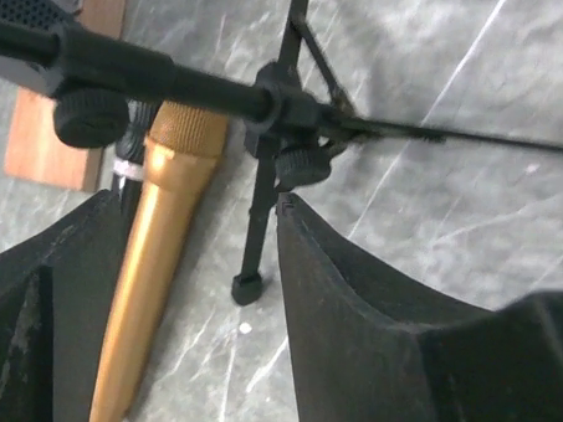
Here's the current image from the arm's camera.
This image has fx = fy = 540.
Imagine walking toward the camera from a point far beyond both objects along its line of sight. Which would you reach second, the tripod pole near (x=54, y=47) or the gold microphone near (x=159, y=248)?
the tripod pole
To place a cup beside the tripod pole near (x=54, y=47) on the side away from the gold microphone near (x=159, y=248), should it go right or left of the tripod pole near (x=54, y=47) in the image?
left
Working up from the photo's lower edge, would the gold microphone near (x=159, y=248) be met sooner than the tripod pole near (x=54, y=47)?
yes
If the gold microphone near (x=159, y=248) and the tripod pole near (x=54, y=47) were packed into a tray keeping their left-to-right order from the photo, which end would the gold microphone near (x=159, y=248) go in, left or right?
right
